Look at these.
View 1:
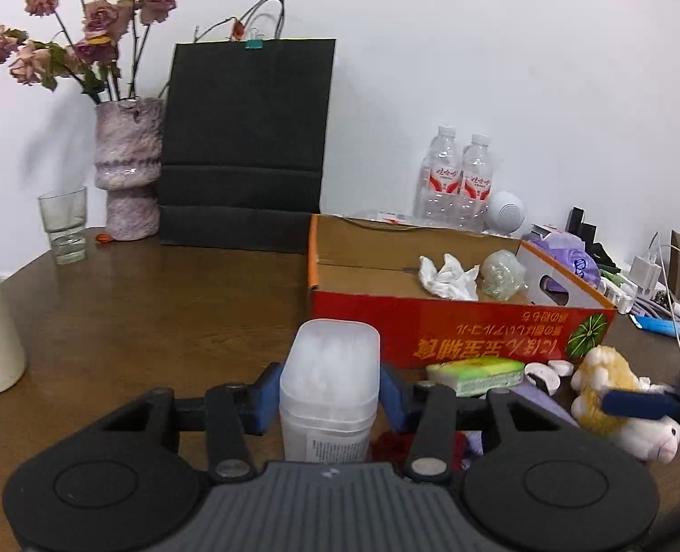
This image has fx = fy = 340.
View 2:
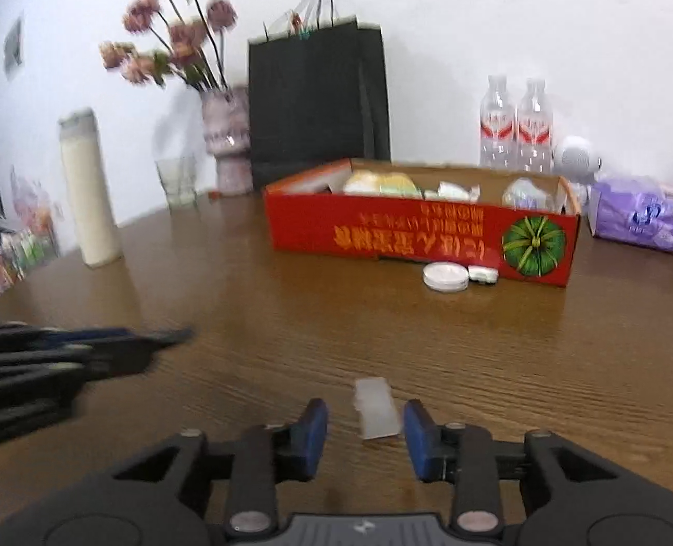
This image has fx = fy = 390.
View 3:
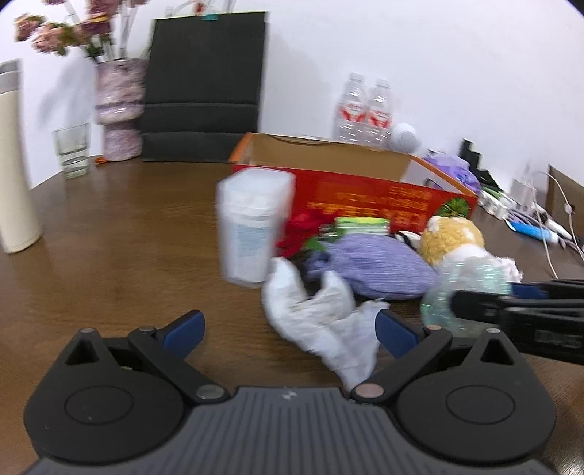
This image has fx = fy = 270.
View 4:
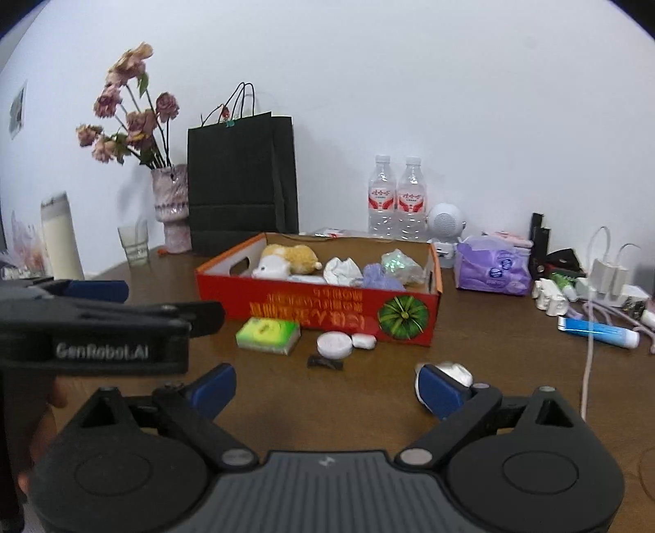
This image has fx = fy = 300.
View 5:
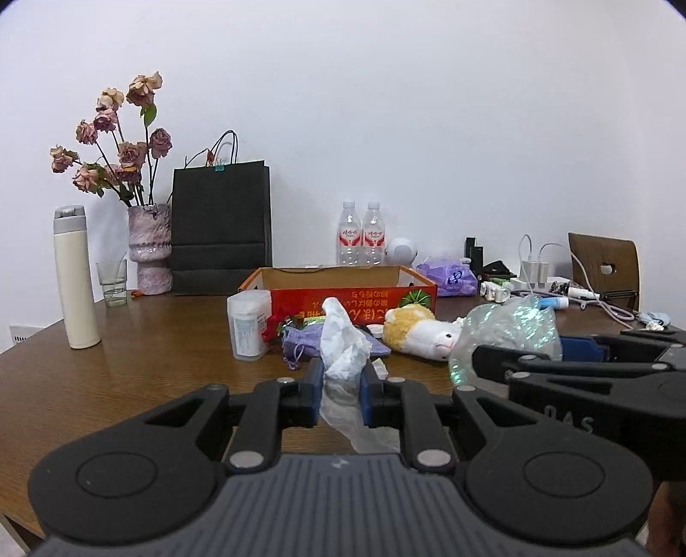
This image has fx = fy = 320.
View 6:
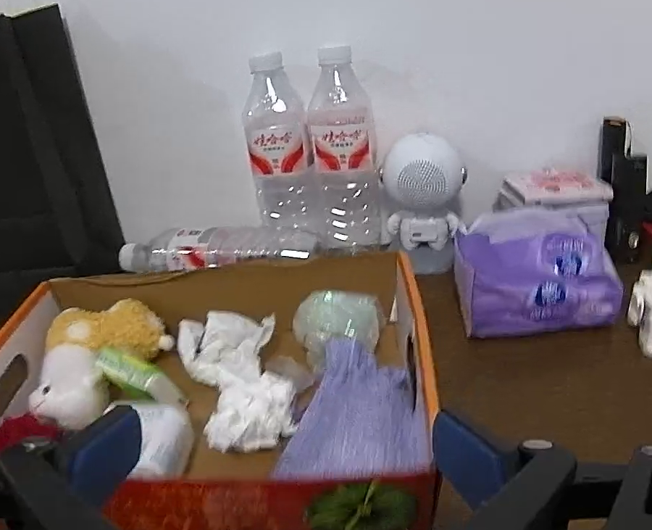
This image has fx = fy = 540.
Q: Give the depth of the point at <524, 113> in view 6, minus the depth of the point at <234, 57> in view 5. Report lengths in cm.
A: -19.3
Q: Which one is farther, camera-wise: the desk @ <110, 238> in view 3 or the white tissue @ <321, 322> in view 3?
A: desk
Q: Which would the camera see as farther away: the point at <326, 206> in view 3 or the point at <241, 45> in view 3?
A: point at <241, 45> in view 3
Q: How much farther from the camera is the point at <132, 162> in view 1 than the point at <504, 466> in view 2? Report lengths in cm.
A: 35.0
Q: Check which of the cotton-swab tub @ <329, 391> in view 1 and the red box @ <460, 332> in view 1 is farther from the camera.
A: red box
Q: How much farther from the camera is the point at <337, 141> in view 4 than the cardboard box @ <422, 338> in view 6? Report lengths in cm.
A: 30.6
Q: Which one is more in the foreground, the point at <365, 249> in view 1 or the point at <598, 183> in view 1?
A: point at <365, 249> in view 1
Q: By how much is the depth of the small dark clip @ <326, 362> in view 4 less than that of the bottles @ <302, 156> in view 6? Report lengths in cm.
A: 18.9
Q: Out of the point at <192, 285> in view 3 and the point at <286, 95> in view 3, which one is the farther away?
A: point at <286, 95> in view 3
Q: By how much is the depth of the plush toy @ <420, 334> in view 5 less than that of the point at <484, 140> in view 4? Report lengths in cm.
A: 14.7
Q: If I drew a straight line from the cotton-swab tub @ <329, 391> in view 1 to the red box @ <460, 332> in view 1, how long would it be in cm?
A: 17.6
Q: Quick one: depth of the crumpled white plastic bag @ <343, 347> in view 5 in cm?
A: 13.7
